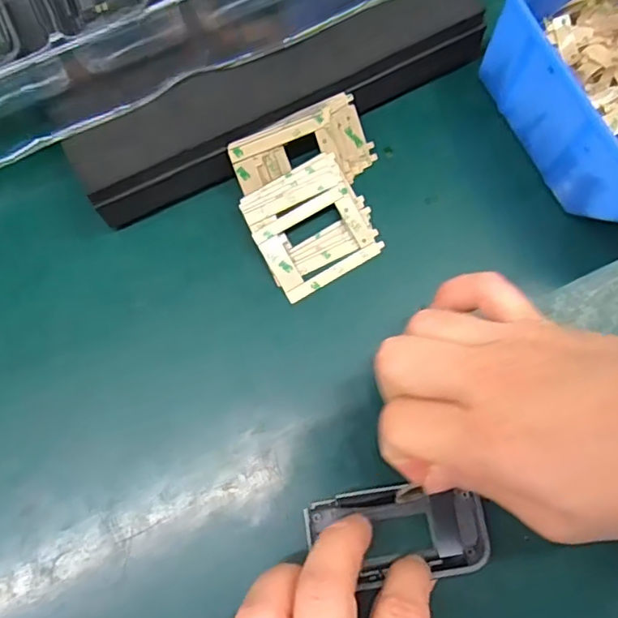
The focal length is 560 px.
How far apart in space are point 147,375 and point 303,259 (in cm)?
9.4

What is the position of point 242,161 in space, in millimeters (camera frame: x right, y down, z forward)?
(-32, -71, 272)

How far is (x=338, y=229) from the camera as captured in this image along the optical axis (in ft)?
0.933

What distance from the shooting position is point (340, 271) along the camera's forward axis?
279 mm

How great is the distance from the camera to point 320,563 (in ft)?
0.637

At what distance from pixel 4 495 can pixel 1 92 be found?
186mm

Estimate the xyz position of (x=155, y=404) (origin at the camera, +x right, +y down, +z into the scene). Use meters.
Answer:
(-0.073, 0.045, 0.265)

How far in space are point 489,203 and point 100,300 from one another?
20.6 cm

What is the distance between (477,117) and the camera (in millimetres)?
305

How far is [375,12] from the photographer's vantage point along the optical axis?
282mm

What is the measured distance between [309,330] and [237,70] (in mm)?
130

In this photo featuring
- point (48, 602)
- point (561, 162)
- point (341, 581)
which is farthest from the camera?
point (561, 162)

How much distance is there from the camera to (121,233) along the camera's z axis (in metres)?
0.288

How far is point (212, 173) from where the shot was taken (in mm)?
273

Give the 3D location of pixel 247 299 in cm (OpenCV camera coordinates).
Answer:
(-3.0, -0.5, 27.9)

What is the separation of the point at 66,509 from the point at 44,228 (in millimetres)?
140

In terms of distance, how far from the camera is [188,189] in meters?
0.274

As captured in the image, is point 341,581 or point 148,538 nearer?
point 341,581

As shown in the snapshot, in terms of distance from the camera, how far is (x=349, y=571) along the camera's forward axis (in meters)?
0.194

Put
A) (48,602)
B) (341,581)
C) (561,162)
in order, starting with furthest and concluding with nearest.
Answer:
(561,162), (48,602), (341,581)

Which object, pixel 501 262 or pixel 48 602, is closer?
pixel 48 602

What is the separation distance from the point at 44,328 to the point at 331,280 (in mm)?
143

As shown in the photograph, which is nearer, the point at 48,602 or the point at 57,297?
the point at 48,602
